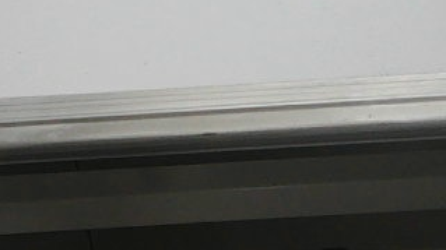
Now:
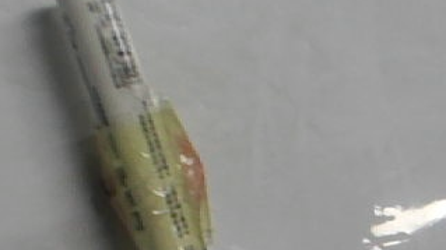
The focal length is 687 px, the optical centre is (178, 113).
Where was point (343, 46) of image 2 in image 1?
out of view
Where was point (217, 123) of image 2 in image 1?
out of view
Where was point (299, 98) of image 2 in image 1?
out of view
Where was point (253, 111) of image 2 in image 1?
out of view
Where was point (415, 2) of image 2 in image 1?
out of view
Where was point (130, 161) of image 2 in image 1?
out of view
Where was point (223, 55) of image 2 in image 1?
out of view
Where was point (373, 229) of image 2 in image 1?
out of view
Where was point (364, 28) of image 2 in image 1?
out of view
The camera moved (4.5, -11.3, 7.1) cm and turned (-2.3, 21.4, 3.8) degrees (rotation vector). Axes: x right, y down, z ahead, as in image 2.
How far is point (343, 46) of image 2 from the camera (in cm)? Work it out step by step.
In image 1: out of view, so can't triangulate
Estimated depth ~ 22.9 cm
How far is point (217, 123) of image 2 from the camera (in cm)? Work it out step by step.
In image 1: out of view, so can't triangulate
Estimated depth ~ 21.2 cm
